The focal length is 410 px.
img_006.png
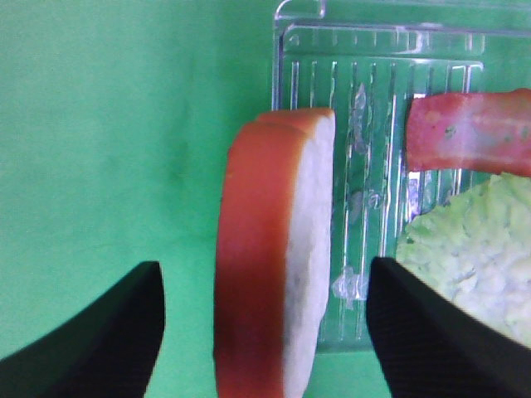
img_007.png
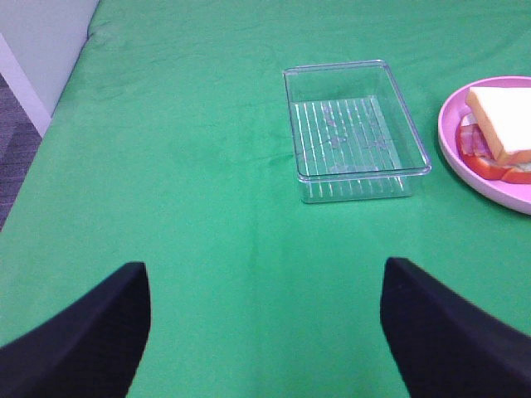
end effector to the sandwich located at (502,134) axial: 307mm
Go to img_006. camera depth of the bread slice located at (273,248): 103mm
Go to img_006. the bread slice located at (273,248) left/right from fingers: right 2mm
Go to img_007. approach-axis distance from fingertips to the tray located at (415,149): 316mm
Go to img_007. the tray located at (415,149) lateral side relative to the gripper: right
